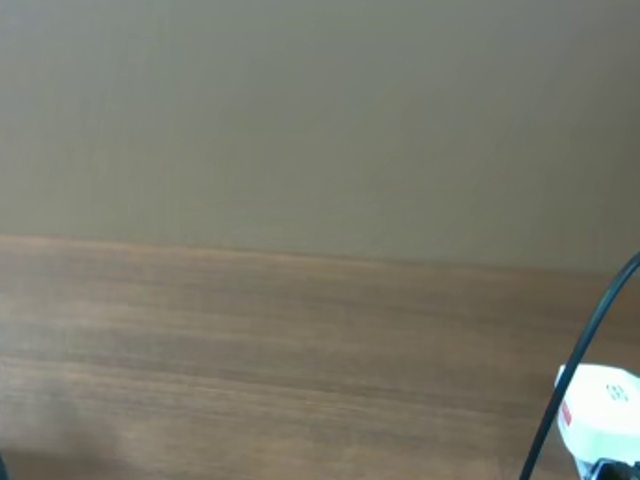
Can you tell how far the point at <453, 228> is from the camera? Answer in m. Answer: Approx. 0.626 m.
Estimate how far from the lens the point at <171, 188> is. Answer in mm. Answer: Approx. 643 mm.
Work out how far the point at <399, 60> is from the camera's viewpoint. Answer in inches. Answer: Approx. 22.4 in.
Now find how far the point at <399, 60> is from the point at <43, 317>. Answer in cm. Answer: Approx. 39.6 cm.
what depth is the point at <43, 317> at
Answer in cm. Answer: Approx. 51.3 cm.
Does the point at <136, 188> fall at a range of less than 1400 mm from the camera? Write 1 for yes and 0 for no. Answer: 1
